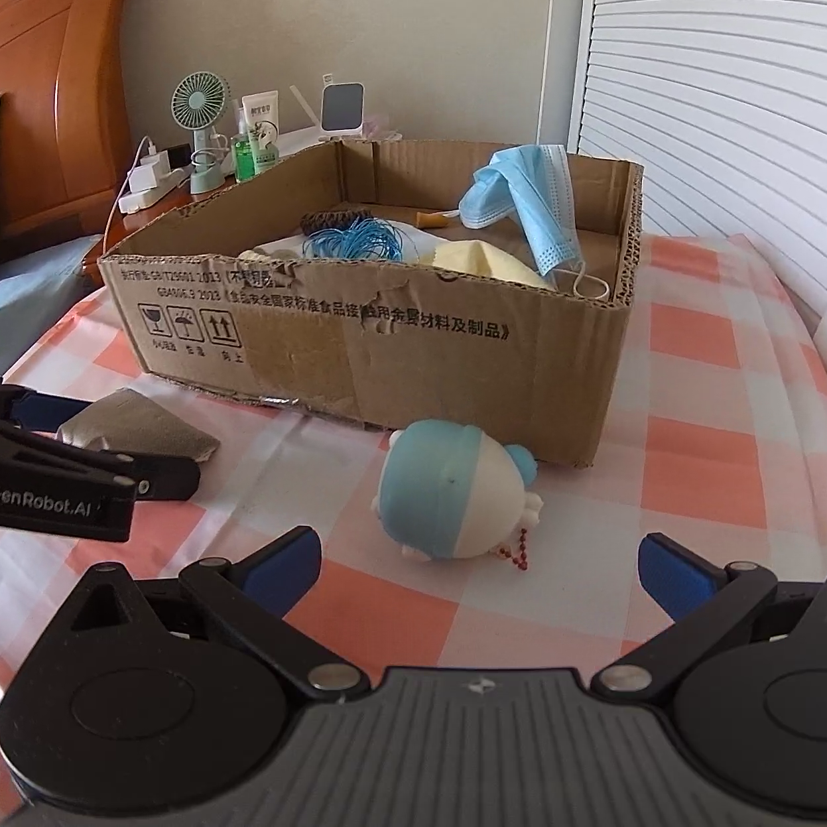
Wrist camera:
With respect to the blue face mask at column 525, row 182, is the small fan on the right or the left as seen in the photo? left
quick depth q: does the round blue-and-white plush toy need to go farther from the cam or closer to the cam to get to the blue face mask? farther
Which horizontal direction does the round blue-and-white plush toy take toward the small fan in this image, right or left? left
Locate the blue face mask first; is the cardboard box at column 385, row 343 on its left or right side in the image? left
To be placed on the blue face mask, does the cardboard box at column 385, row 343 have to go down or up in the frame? up
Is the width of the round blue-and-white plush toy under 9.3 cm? yep
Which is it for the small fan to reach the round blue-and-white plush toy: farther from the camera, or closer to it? closer
